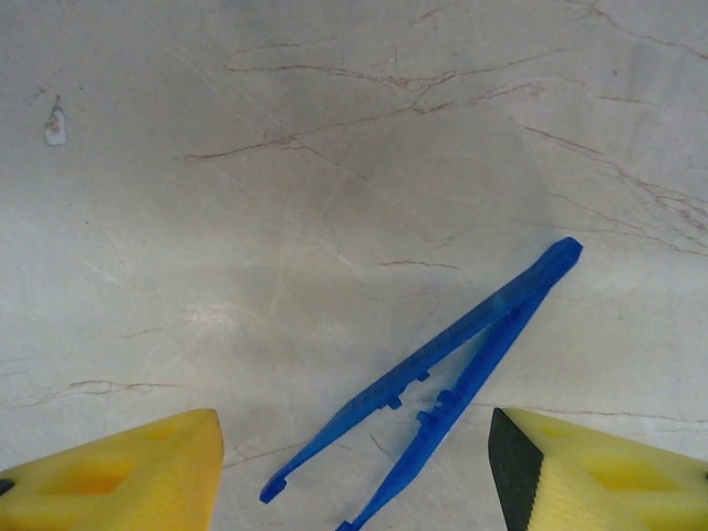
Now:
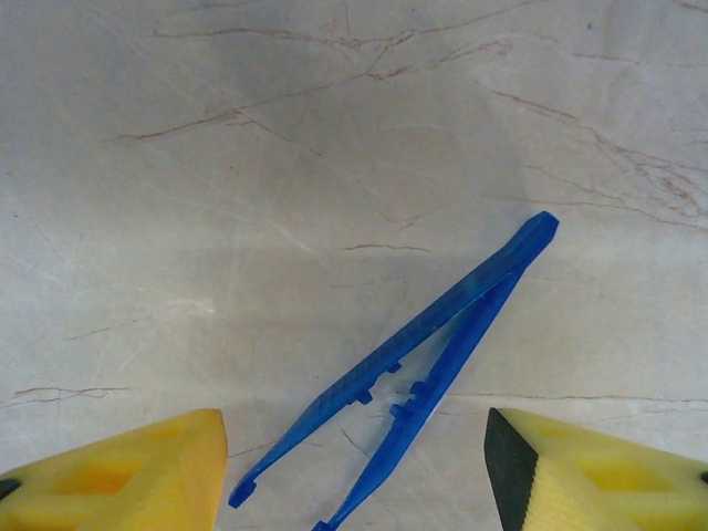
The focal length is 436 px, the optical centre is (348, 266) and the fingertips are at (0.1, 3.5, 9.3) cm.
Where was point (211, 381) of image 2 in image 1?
[250, 381]
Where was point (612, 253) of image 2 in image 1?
[632, 278]
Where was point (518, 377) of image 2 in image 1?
[538, 391]
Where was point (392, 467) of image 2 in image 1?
[415, 472]
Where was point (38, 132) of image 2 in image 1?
[112, 149]
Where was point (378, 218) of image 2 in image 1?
[415, 237]
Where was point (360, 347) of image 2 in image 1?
[391, 356]
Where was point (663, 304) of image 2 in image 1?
[679, 328]
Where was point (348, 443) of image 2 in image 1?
[375, 447]
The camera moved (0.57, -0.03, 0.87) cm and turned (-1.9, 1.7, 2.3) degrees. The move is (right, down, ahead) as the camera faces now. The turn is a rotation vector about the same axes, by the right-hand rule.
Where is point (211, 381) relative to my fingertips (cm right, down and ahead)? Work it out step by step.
Match in image 1: (250, 381)
Lens distortion: small
Without the rotation = (250, 381) rotated by (1.9, -1.7, -2.3) degrees = (242, 370)
Shift in x = 242 - 211 = 31 px
Pixels from centre = 242 - 348 = -106 px
Depth = (focal length · move right - pixels from centre · move ahead) / shift = (436 · 0.57 - (-106) · 0.87) / 31 = (248.52 - (-92.22)) / 31 = 340.74 / 31 = 11.0 cm
Right of the camera = (x - centre x) · depth / focal length = (211 - 348) · 11.0 / 436 = -3.5 cm
Down from the camera = (y - centre y) · depth / focal length = (381 - 266) · 11.0 / 436 = 2.9 cm
From the fingertips = (right, down, depth) - fingertips = (-3.5, 2.9, 11.0) - (0.1, 3.5, 9.3) = (-3.6, -0.6, 1.7) cm
Between the fingers? no
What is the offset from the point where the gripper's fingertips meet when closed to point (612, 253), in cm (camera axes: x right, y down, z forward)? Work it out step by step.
Match in image 1: (632, 278)
Lens distortion: small
Without the rotation = (632, 278) rotated by (1.9, -1.7, -2.3) degrees = (614, 253)
Shift in x = 614 - 612 = 2 px, too small to triangulate
Estimated depth ≈ 9.2 cm
Right of the camera = (x - centre x) · depth / focal length = (612 - 348) · 9.2 / 436 = 5.6 cm
Down from the camera = (y - centre y) · depth / focal length = (253 - 266) · 9.2 / 436 = -0.3 cm
From the fingertips = (right, down, depth) - fingertips = (5.6, -0.3, 9.2) - (0.1, 3.5, 9.3) = (5.5, -3.8, -0.1) cm
Between the fingers? no
